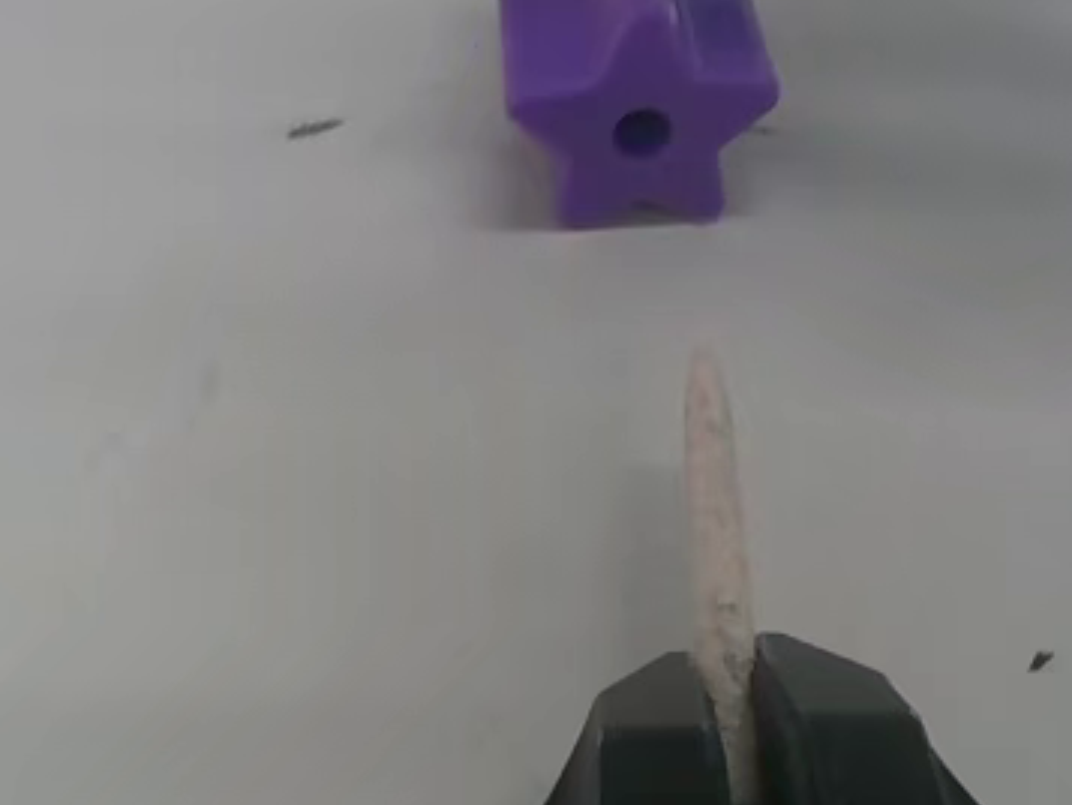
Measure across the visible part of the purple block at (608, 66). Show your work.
Real size ≈ 3.2 cm
Edge pixels: (507, 99), (754, 21)
Size in the image = √((754 - 507)² + (99 - 21)²) = 259 px
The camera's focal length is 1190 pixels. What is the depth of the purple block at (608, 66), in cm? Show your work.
Depth = focal length × real size / size in the image = 1190 × 3.2 / 259 = 14.7 cm
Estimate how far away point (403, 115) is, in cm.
17.1
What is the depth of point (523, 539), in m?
0.131
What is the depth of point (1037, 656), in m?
0.125
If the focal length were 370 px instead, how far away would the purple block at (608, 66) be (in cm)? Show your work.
Depth = focal length × real size / size in the image = 370 × 3.2 / 259 = 4.6 cm
